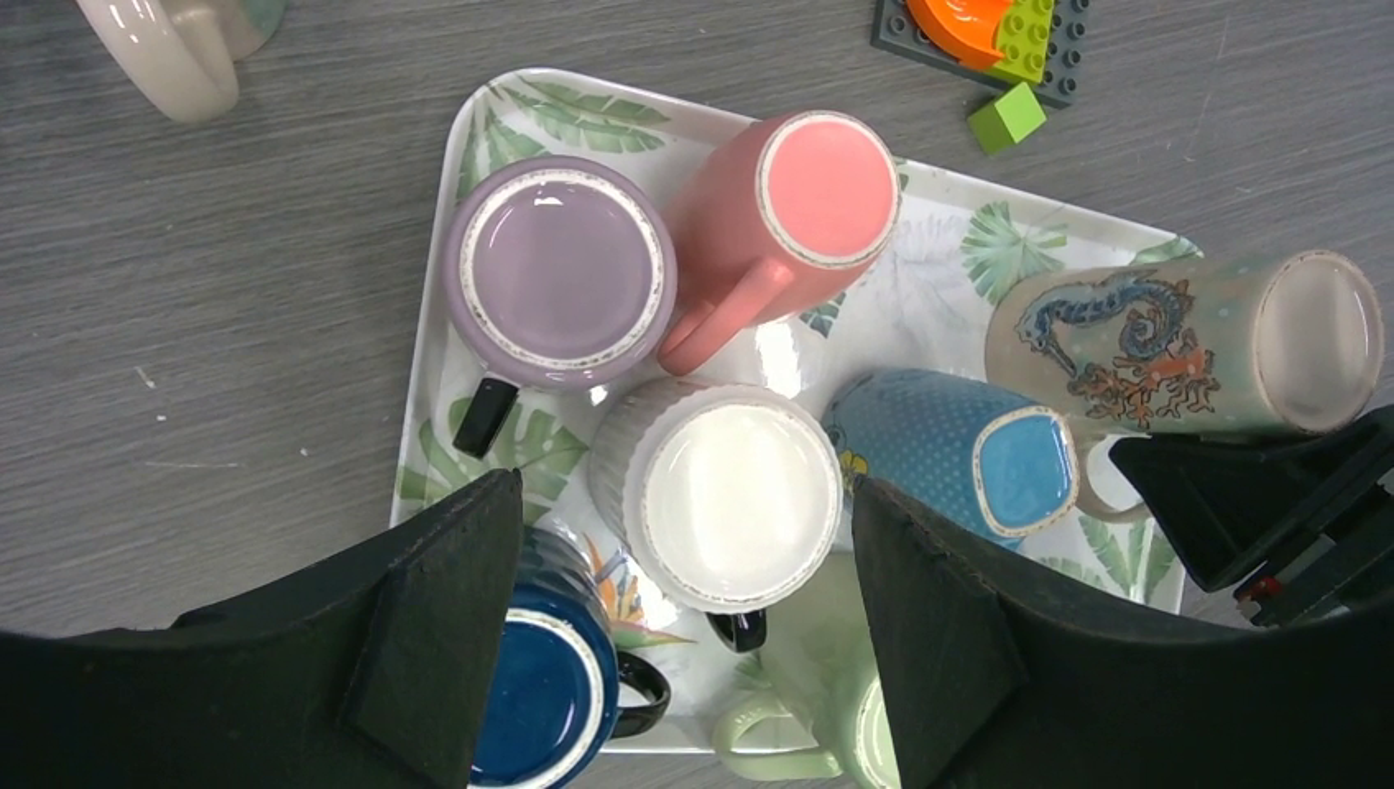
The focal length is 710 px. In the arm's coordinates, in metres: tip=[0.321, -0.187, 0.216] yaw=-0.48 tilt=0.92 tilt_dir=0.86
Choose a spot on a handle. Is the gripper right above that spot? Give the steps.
Handle: at (709, 324)
Where the gripper would land: (572, 440)
Offset right in the image ~ 0.043 m
Offset up in the image ~ 0.049 m
Image right, in the arm's axes = (cos(yaw), sin(yaw)) = (cos(-0.48), sin(-0.48)) = (0.887, -0.462)
Image up, in the arm's axes = (-sin(yaw), cos(yaw)) = (0.462, 0.887)
Move = offset right * image right + offset up * image up = 0.043 * (0.887, -0.462) + 0.049 * (0.462, 0.887) = (0.061, 0.024) m
Target = tip + move = (0.321, -0.187) + (0.061, 0.024) = (0.382, -0.163) m
Length of the move = sqrt(0.061**2 + 0.024**2) = 0.066 m
Lined up (within 0.02 m)? 0.066 >= 0.02, so no
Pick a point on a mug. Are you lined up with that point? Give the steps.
Mug: at (781, 214)
Where the gripper would land: (572, 440)
Offset right in the image ~ 0.060 m
Offset up in the image ~ 0.084 m
Image right, in the arm's axes = (cos(yaw), sin(yaw)) = (cos(-0.48), sin(-0.48)) = (0.887, -0.462)
Image up, in the arm's axes = (-sin(yaw), cos(yaw)) = (0.462, 0.887)
Move = offset right * image right + offset up * image up = 0.060 * (0.887, -0.462) + 0.084 * (0.462, 0.887) = (0.092, 0.047) m
Target = tip + move = (0.321, -0.187) + (0.092, 0.047) = (0.413, -0.140) m
Length of the move = sqrt(0.092**2 + 0.047**2) = 0.103 m
Lined up (within 0.02 m)? 0.103 >= 0.02, so no
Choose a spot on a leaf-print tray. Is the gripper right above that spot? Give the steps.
Leaf-print tray: at (985, 234)
Where the gripper would land: (572, 440)
Offset right in the image ~ 0.227 m
Offset up in the image ~ 0.112 m
Image right, in the arm's axes = (cos(yaw), sin(yaw)) = (cos(-0.48), sin(-0.48)) = (0.887, -0.462)
Image up, in the arm's axes = (-sin(yaw), cos(yaw)) = (0.462, 0.887)
Move = offset right * image right + offset up * image up = 0.227 * (0.887, -0.462) + 0.112 * (0.462, 0.887) = (0.253, -0.006) m
Target = tip + move = (0.321, -0.187) + (0.253, -0.006) = (0.574, -0.193) m
Length of the move = sqrt(0.253**2 + (-0.006)**2) = 0.253 m
Lined up (within 0.02 m)? 0.253 >= 0.02, so no
